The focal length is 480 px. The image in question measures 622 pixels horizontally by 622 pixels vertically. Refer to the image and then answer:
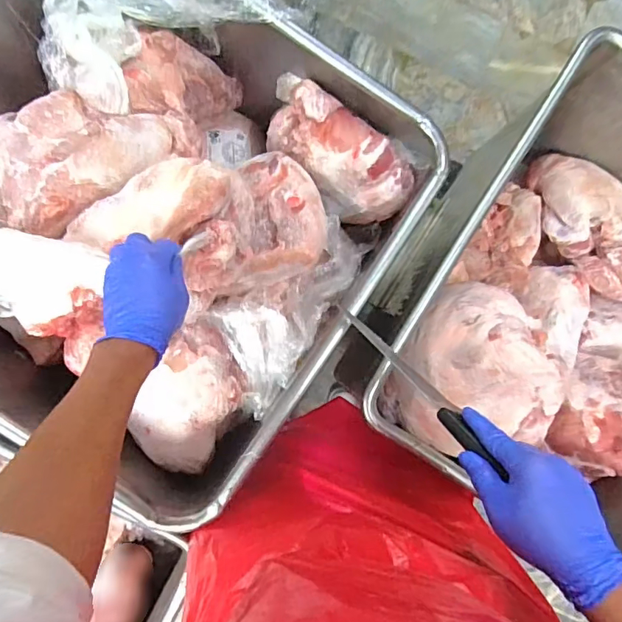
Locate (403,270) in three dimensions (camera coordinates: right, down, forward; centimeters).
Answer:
(19.0, -8.2, 99.2)

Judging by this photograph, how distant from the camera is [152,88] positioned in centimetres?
68.8

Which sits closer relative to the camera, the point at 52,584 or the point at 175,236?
the point at 52,584

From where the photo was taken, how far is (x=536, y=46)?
4.318 ft

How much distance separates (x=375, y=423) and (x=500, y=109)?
1048mm

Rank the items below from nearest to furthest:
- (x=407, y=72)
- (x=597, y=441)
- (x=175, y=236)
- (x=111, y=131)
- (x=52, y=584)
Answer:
(x=52, y=584)
(x=175, y=236)
(x=111, y=131)
(x=597, y=441)
(x=407, y=72)

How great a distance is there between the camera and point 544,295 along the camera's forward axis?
2.897 feet

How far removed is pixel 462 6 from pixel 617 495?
47.49 inches

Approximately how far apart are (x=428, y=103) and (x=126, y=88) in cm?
88.7

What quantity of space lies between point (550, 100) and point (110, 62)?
0.609 meters

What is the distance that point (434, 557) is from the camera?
1.572ft

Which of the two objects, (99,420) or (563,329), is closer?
(99,420)

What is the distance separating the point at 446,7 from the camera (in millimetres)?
1253

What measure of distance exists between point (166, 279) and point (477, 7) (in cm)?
121.6

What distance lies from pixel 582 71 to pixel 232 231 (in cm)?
59.5

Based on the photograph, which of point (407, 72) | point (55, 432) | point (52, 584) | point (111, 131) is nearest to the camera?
point (52, 584)

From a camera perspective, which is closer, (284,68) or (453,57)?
(284,68)

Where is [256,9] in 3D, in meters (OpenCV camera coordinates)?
(-0.073, -0.404, 0.649)

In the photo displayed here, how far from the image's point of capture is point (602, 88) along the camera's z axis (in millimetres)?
762

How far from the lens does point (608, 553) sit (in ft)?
1.199

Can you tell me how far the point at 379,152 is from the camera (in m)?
0.713

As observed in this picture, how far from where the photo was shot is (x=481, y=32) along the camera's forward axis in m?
1.265

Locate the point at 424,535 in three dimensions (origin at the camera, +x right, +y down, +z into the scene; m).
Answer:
(0.125, 0.246, 0.529)
